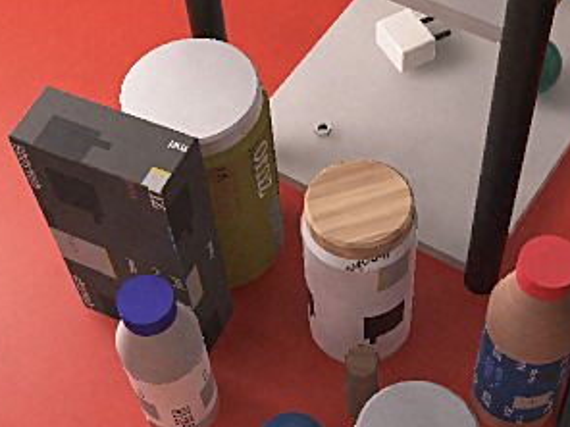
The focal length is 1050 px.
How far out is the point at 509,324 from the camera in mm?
532

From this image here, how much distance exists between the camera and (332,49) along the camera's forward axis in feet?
2.598

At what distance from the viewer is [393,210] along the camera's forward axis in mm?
552

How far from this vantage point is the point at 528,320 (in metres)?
0.523

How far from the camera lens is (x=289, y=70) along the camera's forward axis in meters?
0.797

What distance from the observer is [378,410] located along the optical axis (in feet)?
1.595

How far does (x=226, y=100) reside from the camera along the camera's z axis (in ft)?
1.907

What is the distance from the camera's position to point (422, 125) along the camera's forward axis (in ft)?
2.439
